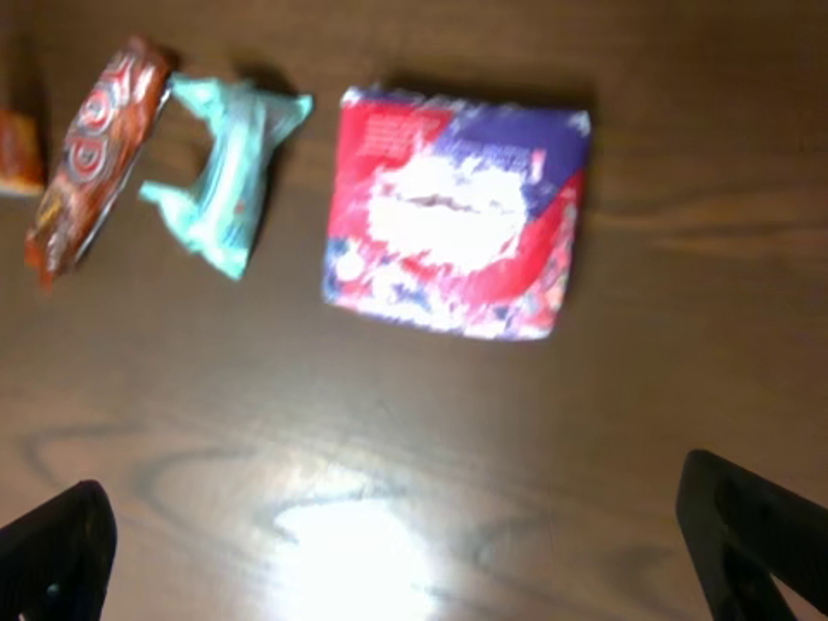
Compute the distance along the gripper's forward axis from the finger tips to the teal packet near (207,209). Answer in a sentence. Ignoring sideways offset, the teal packet near (207,209) is ahead of the fingertips along the tool axis by 9.8 inches.
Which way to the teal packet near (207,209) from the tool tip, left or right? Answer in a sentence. The lateral correction needed for the teal packet near (207,209) is to the left.
